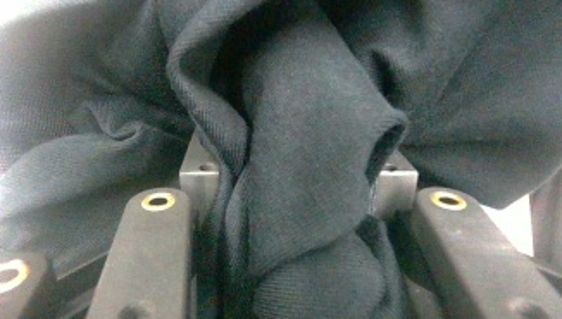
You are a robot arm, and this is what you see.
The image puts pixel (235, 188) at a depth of 9 cm.
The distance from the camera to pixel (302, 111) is 8 cm.
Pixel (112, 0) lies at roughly 10 cm from the camera.
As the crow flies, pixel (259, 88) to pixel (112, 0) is 5 cm.
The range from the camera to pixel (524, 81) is 10 cm.
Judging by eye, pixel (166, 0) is 9 cm from the camera.
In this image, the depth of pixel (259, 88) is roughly 9 cm.
